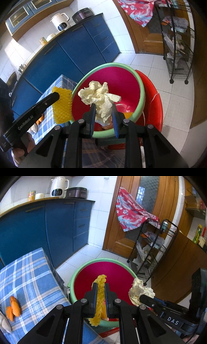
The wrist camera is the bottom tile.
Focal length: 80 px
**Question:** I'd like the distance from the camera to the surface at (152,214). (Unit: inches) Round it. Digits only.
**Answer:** 28

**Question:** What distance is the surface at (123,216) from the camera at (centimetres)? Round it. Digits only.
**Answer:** 83

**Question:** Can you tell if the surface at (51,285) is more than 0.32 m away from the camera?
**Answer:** no

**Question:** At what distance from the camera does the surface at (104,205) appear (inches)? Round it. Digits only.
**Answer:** 36

